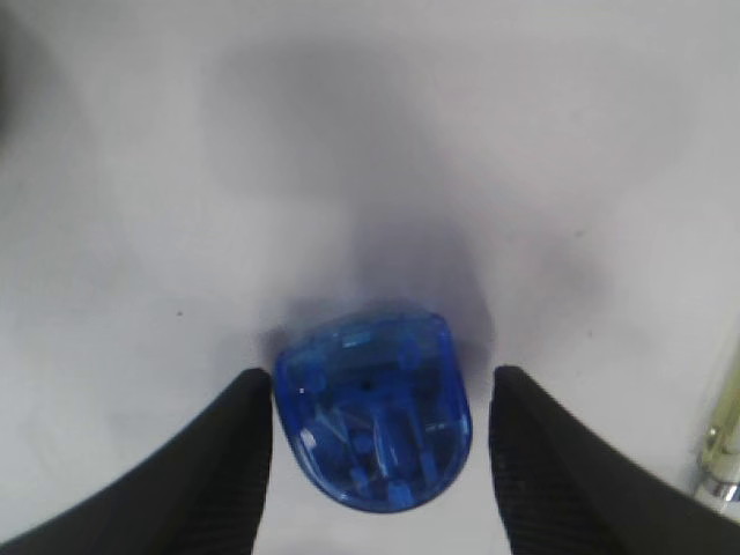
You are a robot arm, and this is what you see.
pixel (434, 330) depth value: 109 millimeters
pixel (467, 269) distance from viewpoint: 116 millimeters
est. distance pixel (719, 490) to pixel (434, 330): 86 millimeters
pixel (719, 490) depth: 135 millimeters
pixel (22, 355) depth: 120 millimeters
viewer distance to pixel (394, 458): 113 millimeters
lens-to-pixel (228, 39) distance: 97 millimeters
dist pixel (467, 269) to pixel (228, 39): 62 millimeters
